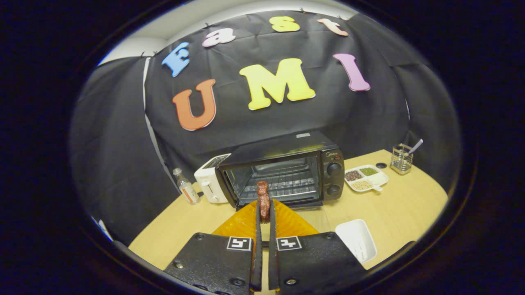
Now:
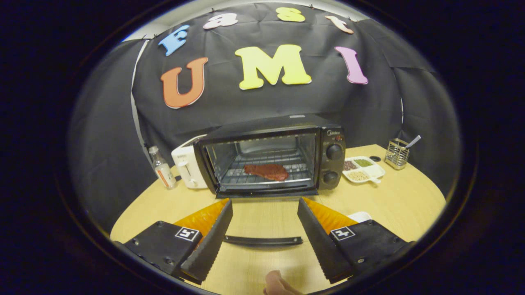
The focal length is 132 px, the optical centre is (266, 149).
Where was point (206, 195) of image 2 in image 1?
[227, 208]
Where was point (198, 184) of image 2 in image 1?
[219, 199]
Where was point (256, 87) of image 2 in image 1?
[264, 107]
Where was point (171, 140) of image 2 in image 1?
[190, 160]
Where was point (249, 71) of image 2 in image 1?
[255, 91]
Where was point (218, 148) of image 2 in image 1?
[236, 170]
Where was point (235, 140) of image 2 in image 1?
[250, 164]
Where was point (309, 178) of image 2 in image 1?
[315, 191]
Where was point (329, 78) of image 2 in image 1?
[332, 89]
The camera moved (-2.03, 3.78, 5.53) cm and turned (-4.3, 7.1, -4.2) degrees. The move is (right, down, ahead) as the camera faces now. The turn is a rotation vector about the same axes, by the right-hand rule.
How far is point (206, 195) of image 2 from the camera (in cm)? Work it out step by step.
Match in image 1: (227, 208)
Lens distortion: too large to triangulate
Depth ≈ 35.3 cm
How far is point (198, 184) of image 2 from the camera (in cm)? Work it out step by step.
Match in image 1: (219, 199)
Lens distortion: too large to triangulate
Depth ≈ 37.0 cm
